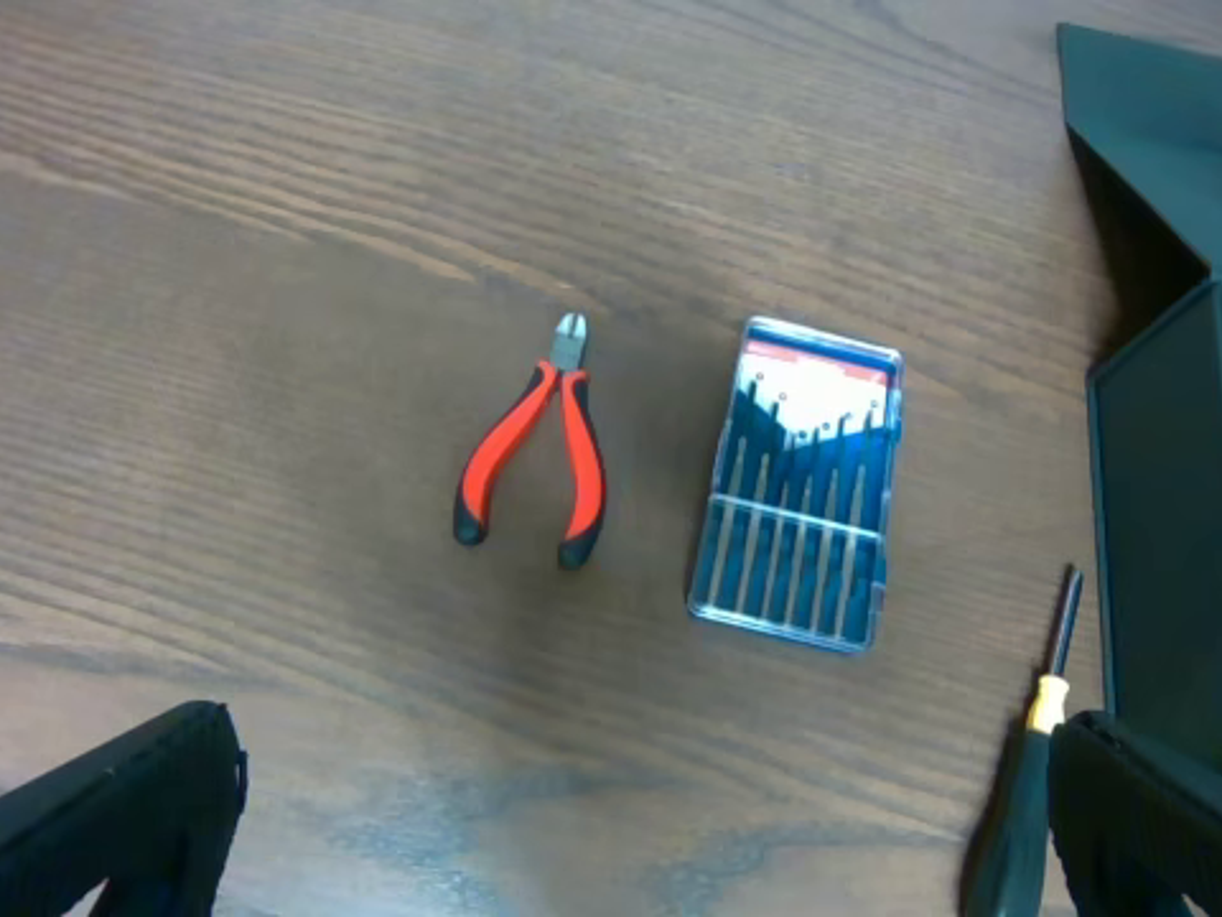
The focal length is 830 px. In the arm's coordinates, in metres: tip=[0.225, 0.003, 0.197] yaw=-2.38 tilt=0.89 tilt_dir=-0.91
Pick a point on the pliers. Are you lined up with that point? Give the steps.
Pliers: pixel (558, 373)
Going straight down, the gripper lands at: (568, 805)
Error right in the picture ~ -0.012 m
Error up in the picture ~ 0.165 m
Picture right, in the arm's axes = (cos(yaw), sin(yaw)) = (cos(-2.38), sin(-2.38)) = (-0.724, -0.690)
Picture up, in the arm's axes = (-sin(yaw), cos(yaw)) = (0.690, -0.724)
Move = error right * picture right + error up * picture up = -0.012 * (-0.724, -0.690) + 0.165 * (0.690, -0.724) = (0.123, -0.111) m
New position = tip + move = (0.225, 0.003) + (0.123, -0.111) = (0.348, -0.108) m
Distance to move = sqrt(0.123**2 + (-0.111)**2) = 0.166 m
Lined up (within 0.02 m)? 0.166 >= 0.02, so no
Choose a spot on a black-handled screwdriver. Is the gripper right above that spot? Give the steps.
Black-handled screwdriver: pixel (1024, 806)
Going straight down, the gripper lands at: (568, 805)
Error right in the picture ~ 0.162 m
Error up in the picture ~ 0.002 m
Picture right, in the arm's axes = (cos(yaw), sin(yaw)) = (cos(-2.38), sin(-2.38)) = (-0.724, -0.690)
Picture up, in the arm's axes = (-sin(yaw), cos(yaw)) = (0.690, -0.724)
Move = error right * picture right + error up * picture up = 0.162 * (-0.724, -0.690) + 0.002 * (0.690, -0.724) = (-0.116, -0.113) m
New position = tip + move = (0.225, 0.003) + (-0.116, -0.113) = (0.109, -0.110) m
Distance to move = sqrt((-0.116)**2 + (-0.113)**2) = 0.162 m
Lined up (within 0.02 m)? 0.162 >= 0.02, so no
